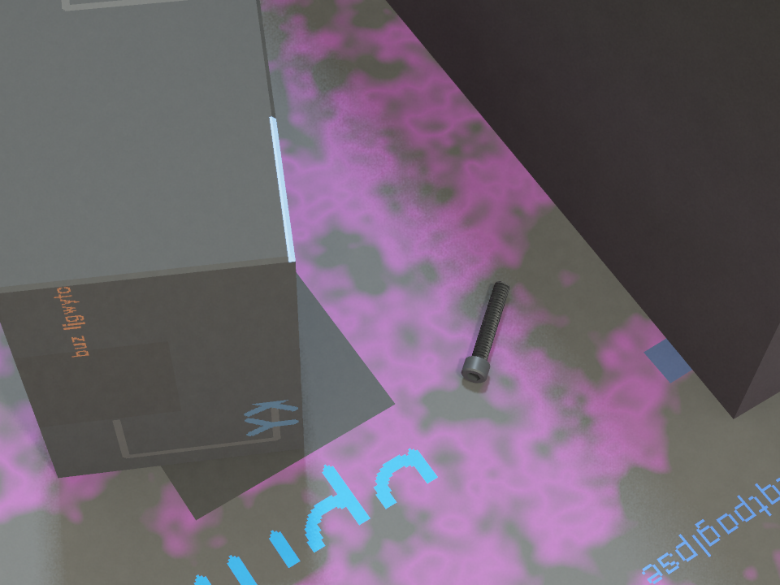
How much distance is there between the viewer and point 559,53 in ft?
1.136

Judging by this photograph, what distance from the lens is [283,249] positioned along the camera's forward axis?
0.279 meters

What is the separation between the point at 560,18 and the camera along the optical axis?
1.111 ft

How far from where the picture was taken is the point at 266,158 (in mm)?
290

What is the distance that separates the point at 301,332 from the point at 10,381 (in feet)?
0.226

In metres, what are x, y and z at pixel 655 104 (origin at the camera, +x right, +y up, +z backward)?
(0.056, 0.040, -0.320)

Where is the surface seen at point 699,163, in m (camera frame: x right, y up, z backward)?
(0.065, 0.027, -0.315)

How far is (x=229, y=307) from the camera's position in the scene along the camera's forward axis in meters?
0.289

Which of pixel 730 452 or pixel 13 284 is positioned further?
pixel 730 452

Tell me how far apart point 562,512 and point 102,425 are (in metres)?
0.104

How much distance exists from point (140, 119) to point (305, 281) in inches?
3.40

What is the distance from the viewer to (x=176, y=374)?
0.307m

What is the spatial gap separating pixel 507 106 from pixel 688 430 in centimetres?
9.4

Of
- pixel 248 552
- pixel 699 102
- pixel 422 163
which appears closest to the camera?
pixel 699 102

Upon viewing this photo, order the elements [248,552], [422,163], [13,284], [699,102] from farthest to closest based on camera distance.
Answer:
[422,163], [248,552], [699,102], [13,284]

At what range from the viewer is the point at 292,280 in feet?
0.932

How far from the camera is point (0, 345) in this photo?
1.174 ft

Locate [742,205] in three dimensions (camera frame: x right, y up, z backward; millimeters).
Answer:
(72, 18, -308)

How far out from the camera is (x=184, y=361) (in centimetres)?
30.4

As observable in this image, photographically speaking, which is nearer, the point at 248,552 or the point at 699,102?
the point at 699,102

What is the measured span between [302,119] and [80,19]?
9.8 centimetres
